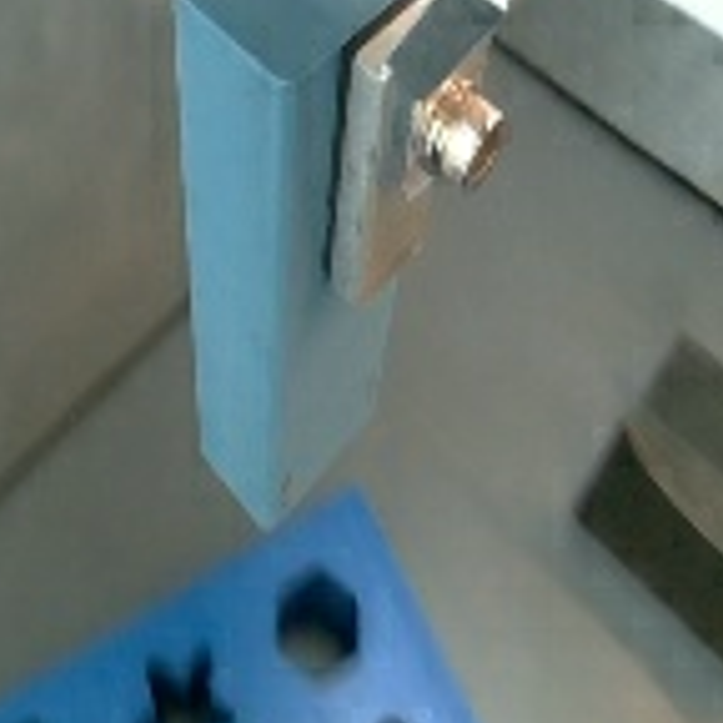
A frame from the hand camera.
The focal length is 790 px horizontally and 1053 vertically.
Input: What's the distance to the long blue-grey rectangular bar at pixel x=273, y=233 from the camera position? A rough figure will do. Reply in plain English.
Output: Measured from the camera, the long blue-grey rectangular bar at pixel x=273, y=233 is 13 centimetres away.
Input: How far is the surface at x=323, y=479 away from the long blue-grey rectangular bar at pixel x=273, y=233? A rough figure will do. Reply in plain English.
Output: The vector from the surface at x=323, y=479 to the long blue-grey rectangular bar at pixel x=273, y=233 has a length of 34 centimetres.
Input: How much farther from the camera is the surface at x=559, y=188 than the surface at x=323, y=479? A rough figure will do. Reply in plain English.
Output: Subtracting the depth of the surface at x=323, y=479 from that of the surface at x=559, y=188 gives 14 centimetres.
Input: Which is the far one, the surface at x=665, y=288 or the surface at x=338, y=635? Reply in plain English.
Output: Ranking the surface at x=665, y=288 and the surface at x=338, y=635 by depth, the farther comes out as the surface at x=665, y=288.
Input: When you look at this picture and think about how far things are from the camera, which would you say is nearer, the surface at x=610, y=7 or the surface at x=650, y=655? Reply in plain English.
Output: Out of the surface at x=610, y=7 and the surface at x=650, y=655, closest to the camera is the surface at x=650, y=655.
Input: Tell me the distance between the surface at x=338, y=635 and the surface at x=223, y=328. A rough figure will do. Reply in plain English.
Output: The real-world distance between the surface at x=338, y=635 and the surface at x=223, y=328 is approximately 28 centimetres.
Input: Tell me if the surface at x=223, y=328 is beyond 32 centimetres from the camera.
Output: no
